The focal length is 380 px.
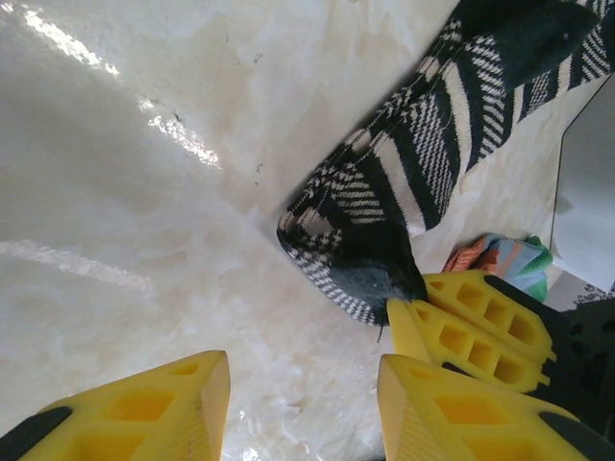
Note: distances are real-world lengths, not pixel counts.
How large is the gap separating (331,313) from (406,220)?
0.230 feet

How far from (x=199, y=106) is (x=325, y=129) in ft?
0.18

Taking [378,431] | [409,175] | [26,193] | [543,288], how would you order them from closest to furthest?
[26,193]
[409,175]
[378,431]
[543,288]

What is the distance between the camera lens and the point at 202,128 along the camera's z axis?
0.381 feet

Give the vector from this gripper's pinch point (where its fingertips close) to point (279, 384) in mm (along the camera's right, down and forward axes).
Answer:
(-14, 56, 131)

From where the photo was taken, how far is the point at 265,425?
0.24 meters

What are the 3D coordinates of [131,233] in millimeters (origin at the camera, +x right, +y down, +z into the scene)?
(-53, 0, 118)

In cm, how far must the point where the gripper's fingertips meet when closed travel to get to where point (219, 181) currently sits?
6.9

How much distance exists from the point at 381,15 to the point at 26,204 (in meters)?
0.13

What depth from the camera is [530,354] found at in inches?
5.94

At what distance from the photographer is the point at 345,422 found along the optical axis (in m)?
0.33

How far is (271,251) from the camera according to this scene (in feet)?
0.54

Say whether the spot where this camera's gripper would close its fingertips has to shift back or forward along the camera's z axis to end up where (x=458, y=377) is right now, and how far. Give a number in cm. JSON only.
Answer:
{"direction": "back", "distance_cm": 1.7}

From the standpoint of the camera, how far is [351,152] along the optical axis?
158 millimetres

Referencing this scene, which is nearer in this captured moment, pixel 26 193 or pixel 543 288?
pixel 26 193

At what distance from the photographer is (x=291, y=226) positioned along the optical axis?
150 millimetres

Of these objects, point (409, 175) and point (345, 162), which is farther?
point (409, 175)

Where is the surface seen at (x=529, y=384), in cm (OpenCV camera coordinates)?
(8.7, 5.8, 14.3)

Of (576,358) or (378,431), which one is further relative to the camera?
(378,431)

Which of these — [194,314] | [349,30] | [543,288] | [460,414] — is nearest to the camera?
[460,414]

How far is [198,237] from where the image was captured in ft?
0.45

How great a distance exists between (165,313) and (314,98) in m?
0.10

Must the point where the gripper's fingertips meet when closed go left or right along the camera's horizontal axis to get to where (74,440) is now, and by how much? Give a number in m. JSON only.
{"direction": "left", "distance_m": 0.035}

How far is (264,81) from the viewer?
12.2 cm

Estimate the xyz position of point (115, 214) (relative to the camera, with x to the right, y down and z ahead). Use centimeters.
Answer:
(-5.5, -0.6, 11.2)

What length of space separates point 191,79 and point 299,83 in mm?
39

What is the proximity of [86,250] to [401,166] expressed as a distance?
0.13m
